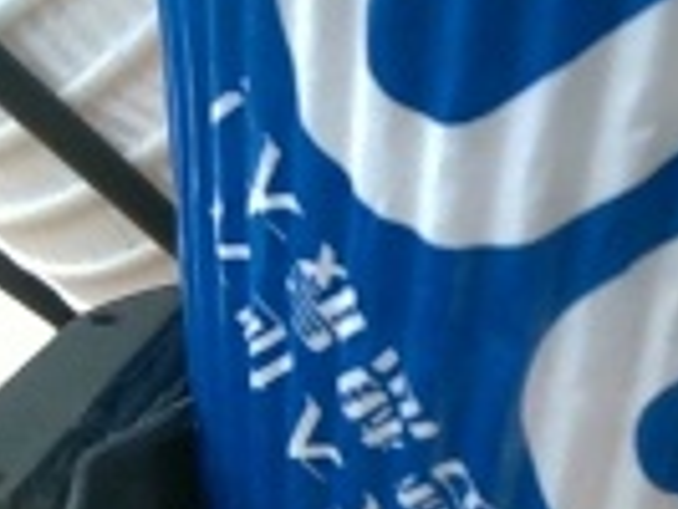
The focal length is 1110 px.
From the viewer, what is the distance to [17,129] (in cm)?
17.8

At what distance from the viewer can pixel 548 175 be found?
0.172ft

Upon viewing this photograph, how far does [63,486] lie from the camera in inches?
3.00

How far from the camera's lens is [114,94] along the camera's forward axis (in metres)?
0.178

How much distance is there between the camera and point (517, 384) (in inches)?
2.20

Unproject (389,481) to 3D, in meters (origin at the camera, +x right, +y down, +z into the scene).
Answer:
(0.003, 0.013, 0.061)

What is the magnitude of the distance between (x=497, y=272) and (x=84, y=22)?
0.424ft

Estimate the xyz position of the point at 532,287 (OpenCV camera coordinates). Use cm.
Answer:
(1.0, 0.2, 5.4)

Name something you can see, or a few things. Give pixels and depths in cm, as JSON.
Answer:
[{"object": "blue-and-white ribbed paper cup", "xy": [649, 272], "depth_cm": 5.2}]

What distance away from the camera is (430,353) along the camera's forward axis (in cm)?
5.8

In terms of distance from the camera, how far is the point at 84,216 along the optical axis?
19.2 cm

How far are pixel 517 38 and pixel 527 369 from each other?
1.6 cm

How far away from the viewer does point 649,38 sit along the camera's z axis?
0.049m
